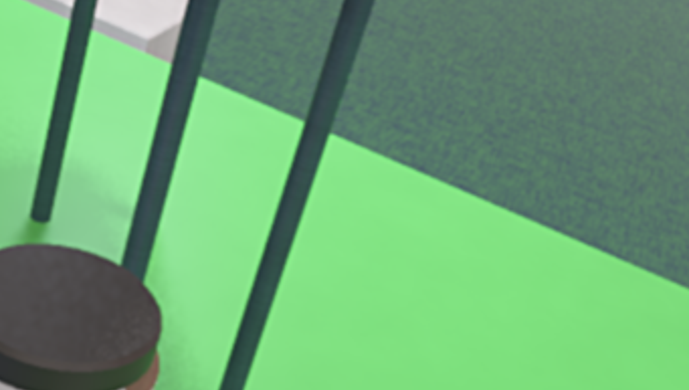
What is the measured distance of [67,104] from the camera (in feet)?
2.25

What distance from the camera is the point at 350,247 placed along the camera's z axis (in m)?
0.81

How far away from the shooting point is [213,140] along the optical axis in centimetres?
88.0

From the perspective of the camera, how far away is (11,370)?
378mm

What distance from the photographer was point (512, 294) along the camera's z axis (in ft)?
2.69

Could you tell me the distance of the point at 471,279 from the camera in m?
0.82
